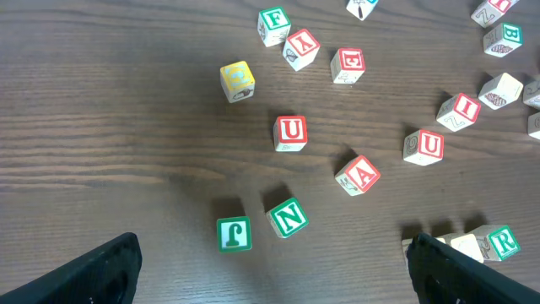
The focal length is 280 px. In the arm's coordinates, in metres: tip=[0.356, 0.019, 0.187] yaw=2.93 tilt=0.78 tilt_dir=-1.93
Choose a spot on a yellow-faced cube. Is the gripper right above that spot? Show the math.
Yellow-faced cube: pixel (237, 76)
Where the gripper would land: (243, 244)
Offset right in the picture ≈ -0.014 m
Offset up in the picture ≈ 0.172 m
Picture right, in the arm's axes = (cos(yaw), sin(yaw)) = (cos(2.93), sin(2.93)) = (-0.978, 0.210)
Picture up, in the arm's axes = (-sin(yaw), cos(yaw)) = (-0.210, -0.978)
Move = offset right × picture right + offset up × picture up = -0.014 × (-0.978, 0.210) + 0.172 × (-0.210, -0.978) = (-0.022, -0.171) m
Goal = tip + move = (0.356, 0.019) + (-0.022, -0.171) = (0.334, -0.152) m
Length of the move = √((-0.022)² + (-0.171)²) = 0.172 m
Lined up (within 0.02 m)? 0.172 ≥ 0.02, so no
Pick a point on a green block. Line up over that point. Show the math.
Green block: pixel (233, 226)
Where the gripper would land: (243, 244)
Offset right in the picture ≈ -0.011 m
Offset up in the picture ≈ 0.016 m
Picture right, in the arm's axes = (cos(yaw), sin(yaw)) = (cos(2.93), sin(2.93)) = (-0.978, 0.210)
Picture up, in the arm's axes = (-sin(yaw), cos(yaw)) = (-0.210, -0.978)
Move = offset right × picture right + offset up × picture up = -0.011 × (-0.978, 0.210) + 0.016 × (-0.210, -0.978) = (0.007, -0.018) m
Goal = tip + move = (0.356, 0.019) + (0.007, -0.018) = (0.363, 0.001) m
Length of the move = √(0.007² + (-0.018)²) = 0.019 m
Lined up already (within 0.02 m)? 0.019 < 0.02, so yes
